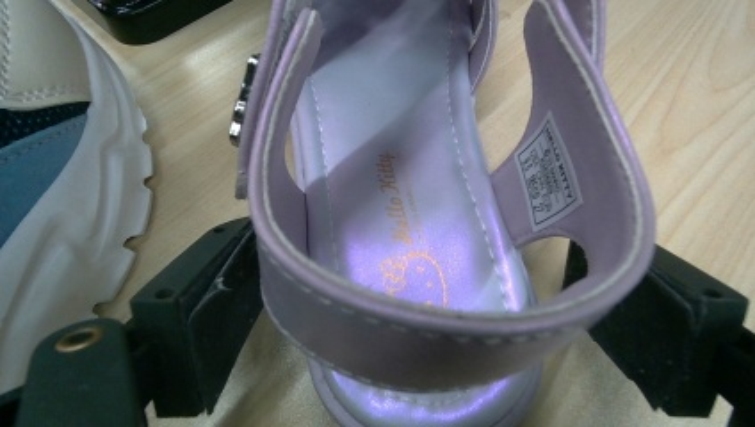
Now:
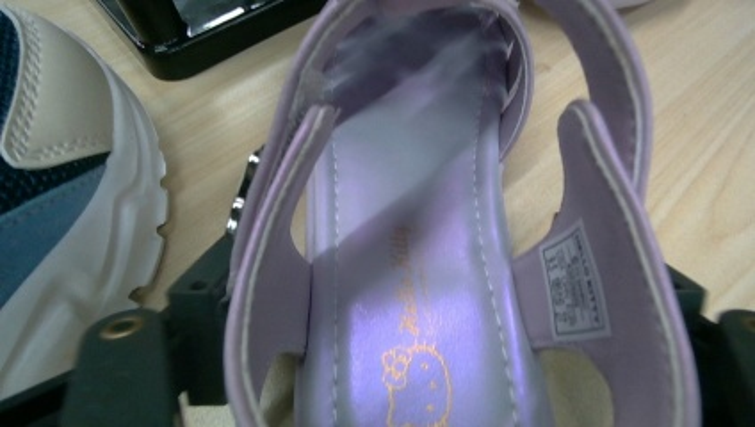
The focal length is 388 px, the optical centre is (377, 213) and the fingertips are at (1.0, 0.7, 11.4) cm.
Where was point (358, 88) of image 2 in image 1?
[332, 36]
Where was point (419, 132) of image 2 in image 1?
[394, 72]
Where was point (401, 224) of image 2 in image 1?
[385, 152]
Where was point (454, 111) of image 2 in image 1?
[425, 52]
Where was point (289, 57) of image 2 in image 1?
[257, 17]
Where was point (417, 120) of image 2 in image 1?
[391, 62]
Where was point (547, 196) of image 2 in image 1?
[516, 127]
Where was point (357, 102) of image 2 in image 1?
[332, 49]
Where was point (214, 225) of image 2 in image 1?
[201, 177]
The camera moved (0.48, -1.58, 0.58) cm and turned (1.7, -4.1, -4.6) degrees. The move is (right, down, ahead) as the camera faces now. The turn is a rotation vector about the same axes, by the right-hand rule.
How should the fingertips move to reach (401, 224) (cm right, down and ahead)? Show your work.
Same point in image 1: (385, 152)
Lens distortion: small
Corrected for the turn = (385, 152) rotated by (-1.7, 4.1, 4.6) degrees = (417, 165)
Shift in y = 165 - 224 = -59 px
Pixels from centre = 165 - 213 = -48 px
Depth = (focal length * move down - pixels from centre * move ahead) / shift = (388 * (-1.58) - (-48) * 0.58) / (-59) = (-613.04 - (-27.84)) / (-59) = -585.2 / (-59) = 9.9 cm
Right of the camera = (x - centre x) * depth / focal length = (401 - 377) * 9.9 / 388 = 0.6 cm
Down from the camera = (y - centre y) * depth / focal length = (224 - 213) * 9.9 / 388 = 0.3 cm
From the fingertips = (right, down, depth) - fingertips = (0.6, 0.3, 9.9) - (1.0, 0.7, 11.4) = (-0.4, -0.4, -1.5) cm
Would closing now pinch that exact spot? yes
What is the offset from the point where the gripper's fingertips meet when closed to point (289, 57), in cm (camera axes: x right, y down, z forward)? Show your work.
Same point in image 1: (257, 17)
Lens distortion: small
Corrected for the turn = (257, 17) rotated by (-1.7, 4.1, 4.6) degrees = (303, 27)
Shift in y = 27 - 57 = -30 px
Pixels from centre = 27 - 213 = -186 px
Depth = (focal length * move down - pixels from centre * move ahead) / shift = (388 * (-1.58) - (-186) * 0.58) / (-30) = (-613.04 - (-107.88)) / (-30) = -505.16 / (-30) = 16.8 cm
Right of the camera = (x - centre x) * depth / focal length = (289 - 377) * 16.8 / 388 = -3.8 cm
Down from the camera = (y - centre y) * depth / focal length = (57 - 213) * 16.8 / 388 = -6.8 cm
From the fingertips = (right, down, depth) - fingertips = (-3.8, -6.8, 16.8) - (1.0, 0.7, 11.4) = (-4.8, -7.5, 5.4) cm
Would closing now pinch that exact spot? no
